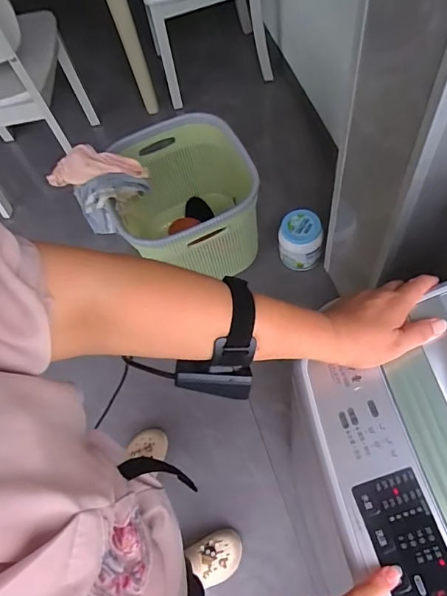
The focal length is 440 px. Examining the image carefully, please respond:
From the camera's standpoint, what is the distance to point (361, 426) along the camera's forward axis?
1.266 feet

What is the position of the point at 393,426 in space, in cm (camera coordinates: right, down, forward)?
(15.5, 11.7, 37.7)

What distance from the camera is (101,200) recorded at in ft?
4.036

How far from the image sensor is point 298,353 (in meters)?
0.375

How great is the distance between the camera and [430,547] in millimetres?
330

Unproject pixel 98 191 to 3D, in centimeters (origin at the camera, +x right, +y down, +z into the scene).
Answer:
(-32.0, -27.6, 122.3)

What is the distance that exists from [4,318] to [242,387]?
0.211 m

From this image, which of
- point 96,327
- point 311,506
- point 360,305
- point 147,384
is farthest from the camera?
point 147,384

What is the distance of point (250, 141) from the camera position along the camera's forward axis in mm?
1669

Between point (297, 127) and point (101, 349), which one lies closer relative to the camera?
point (101, 349)

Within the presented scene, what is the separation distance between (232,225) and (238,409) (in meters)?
0.515

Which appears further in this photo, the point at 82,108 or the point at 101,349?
the point at 82,108

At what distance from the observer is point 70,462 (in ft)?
0.861

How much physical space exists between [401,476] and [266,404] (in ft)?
2.871

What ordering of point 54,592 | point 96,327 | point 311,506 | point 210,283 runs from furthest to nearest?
point 311,506 → point 210,283 → point 96,327 → point 54,592

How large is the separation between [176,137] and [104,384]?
0.830 meters

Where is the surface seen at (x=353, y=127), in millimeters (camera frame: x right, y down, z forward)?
(268, -339, 894)

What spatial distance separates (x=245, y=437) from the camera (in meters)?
1.226

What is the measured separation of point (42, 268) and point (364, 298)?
0.272 m

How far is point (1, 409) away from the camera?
0.233 meters

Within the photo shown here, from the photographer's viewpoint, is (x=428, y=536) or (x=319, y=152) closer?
(x=428, y=536)

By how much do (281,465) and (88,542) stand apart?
3.361 feet

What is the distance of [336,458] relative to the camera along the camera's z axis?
385 millimetres
